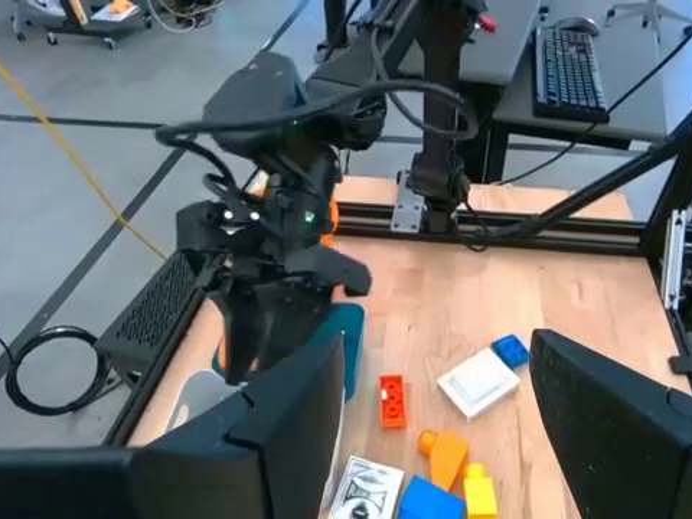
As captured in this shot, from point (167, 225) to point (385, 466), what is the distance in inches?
76.34

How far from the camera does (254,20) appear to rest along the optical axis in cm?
411.9

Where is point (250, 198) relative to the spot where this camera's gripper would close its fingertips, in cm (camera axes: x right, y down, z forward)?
(-9.3, -6.7, 25.7)

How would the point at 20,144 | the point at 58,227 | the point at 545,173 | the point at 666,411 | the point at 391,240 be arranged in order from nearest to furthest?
the point at 666,411 → the point at 391,240 → the point at 545,173 → the point at 58,227 → the point at 20,144

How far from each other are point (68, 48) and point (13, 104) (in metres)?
0.950

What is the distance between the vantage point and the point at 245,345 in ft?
1.247

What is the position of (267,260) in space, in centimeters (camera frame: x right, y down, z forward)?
(-5.8, 0.1, 35.9)

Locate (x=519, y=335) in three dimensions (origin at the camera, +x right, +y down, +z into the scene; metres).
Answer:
(0.256, 0.112, 0.665)

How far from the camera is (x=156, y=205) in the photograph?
92.92 inches

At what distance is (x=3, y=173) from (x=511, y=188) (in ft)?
9.067

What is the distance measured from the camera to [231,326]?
385 millimetres

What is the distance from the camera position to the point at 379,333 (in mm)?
692

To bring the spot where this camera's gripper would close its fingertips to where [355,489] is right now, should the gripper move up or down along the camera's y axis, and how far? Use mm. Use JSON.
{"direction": "down", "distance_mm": 238}

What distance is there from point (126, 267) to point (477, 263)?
1.715 meters

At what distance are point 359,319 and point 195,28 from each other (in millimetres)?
4198

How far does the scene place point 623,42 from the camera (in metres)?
1.175

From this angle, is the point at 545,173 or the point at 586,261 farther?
the point at 545,173

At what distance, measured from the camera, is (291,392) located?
0.245 feet

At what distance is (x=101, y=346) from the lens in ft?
3.528

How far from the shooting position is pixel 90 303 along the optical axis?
192.0 centimetres

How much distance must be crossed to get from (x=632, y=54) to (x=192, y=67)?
123.11 inches

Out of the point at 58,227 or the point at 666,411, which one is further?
the point at 58,227

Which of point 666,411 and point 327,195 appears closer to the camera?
point 666,411

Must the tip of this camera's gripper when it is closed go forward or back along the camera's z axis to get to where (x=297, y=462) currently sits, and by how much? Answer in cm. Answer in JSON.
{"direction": "back", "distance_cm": 3.5}

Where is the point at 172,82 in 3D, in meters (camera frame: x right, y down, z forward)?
(-1.189, -1.219, 3.343)

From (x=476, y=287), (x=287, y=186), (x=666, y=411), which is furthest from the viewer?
(x=476, y=287)

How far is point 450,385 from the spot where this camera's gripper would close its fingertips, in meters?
0.526
